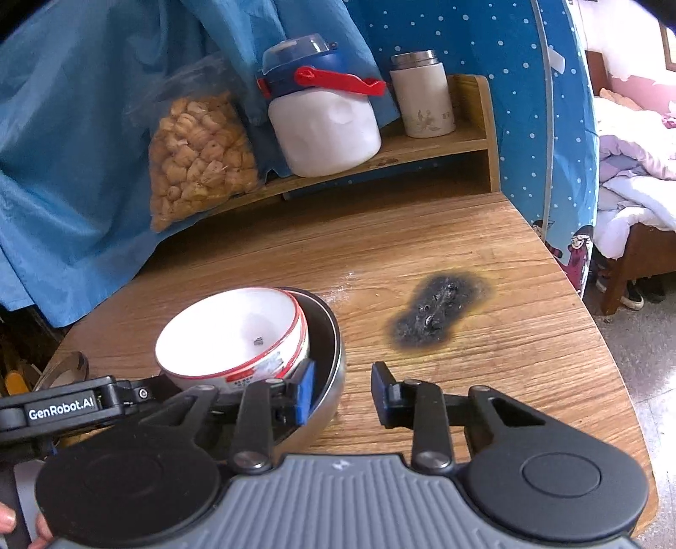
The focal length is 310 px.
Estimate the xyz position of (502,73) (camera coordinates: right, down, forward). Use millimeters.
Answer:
(213, -291, 297)

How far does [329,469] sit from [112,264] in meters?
0.576

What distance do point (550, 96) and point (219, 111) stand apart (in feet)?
1.412

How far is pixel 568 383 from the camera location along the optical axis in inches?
5.72

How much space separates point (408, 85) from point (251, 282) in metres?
0.292

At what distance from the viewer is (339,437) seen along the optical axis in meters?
0.172

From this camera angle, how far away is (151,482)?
0.043 meters

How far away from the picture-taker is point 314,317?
0.162 metres

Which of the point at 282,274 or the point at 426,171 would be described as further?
the point at 426,171

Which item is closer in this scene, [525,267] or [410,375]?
[410,375]

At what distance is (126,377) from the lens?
272 mm

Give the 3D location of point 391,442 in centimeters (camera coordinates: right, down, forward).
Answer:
(2.8, 8.4, 16.1)

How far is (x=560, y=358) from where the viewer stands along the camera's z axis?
0.159 m

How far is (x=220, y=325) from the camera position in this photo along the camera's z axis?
0.171 metres

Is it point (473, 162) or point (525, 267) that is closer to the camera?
point (525, 267)

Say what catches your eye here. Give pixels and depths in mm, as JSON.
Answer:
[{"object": "table", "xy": [507, 337], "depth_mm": 187}]

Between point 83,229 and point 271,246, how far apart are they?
37.7 centimetres

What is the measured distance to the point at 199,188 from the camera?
0.329 meters
